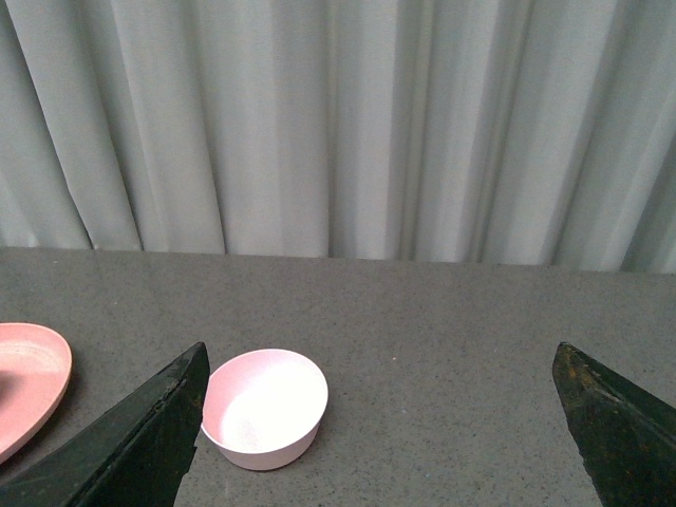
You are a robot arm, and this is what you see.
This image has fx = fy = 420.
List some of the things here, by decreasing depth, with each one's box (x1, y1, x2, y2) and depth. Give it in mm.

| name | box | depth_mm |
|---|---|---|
| gray curtain | [0, 0, 676, 271] | 636 |
| pink plate | [0, 323, 72, 463] | 486 |
| pink bowl | [202, 349, 327, 470] | 437 |

